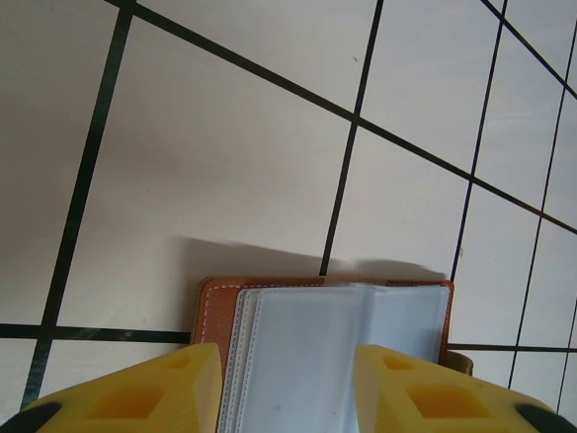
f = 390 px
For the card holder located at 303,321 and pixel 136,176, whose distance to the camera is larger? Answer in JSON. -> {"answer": "card holder located at 303,321"}
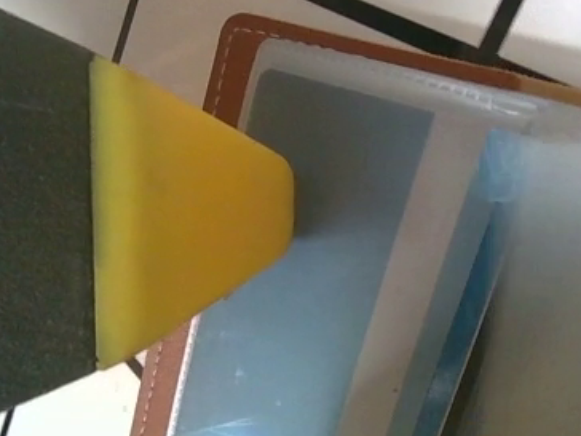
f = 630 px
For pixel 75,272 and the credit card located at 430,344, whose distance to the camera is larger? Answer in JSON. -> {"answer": "credit card located at 430,344"}
